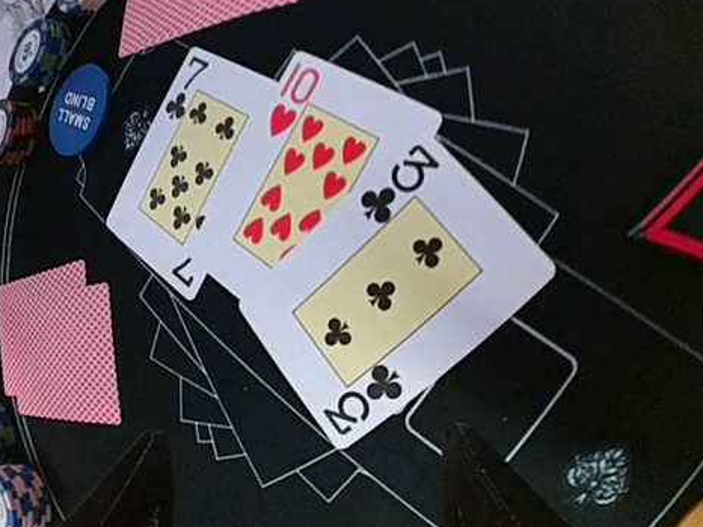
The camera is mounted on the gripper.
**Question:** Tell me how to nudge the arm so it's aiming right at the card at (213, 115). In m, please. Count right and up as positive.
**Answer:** [-0.036, 0.027]

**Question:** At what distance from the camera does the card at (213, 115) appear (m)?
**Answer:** 0.203

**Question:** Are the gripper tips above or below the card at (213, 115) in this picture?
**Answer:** below

